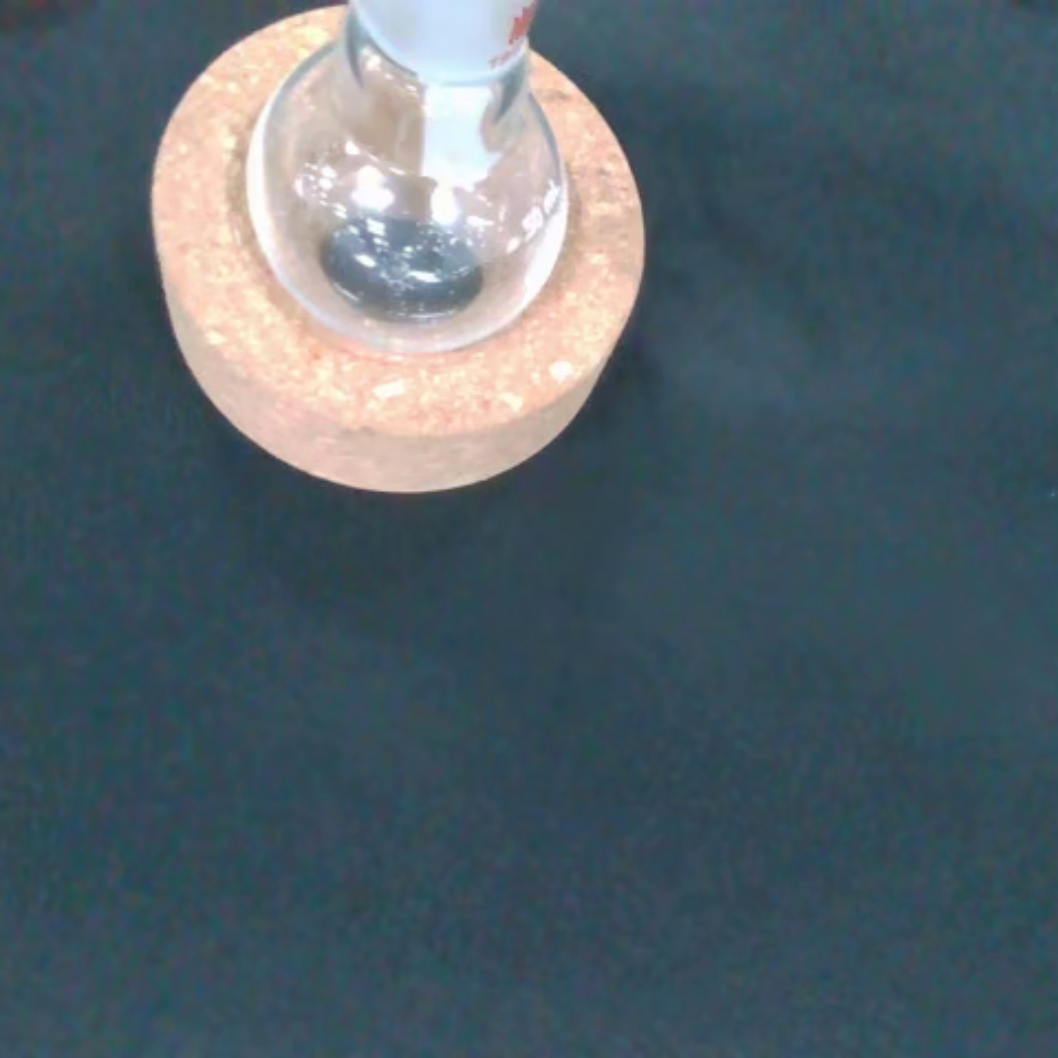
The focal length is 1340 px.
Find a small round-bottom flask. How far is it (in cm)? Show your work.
Pixel: (404, 170)
Opposite edges: (247, 177), (565, 177)
Size in the image = 565 - 247 = 318 px
Real size ≈ 4.9 cm
Distance = focal length * real size / size in the image = 1340 * 4.9 / 318 = 20.6 cm
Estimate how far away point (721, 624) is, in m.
0.239
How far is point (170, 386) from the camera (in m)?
0.228
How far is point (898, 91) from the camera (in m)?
0.286
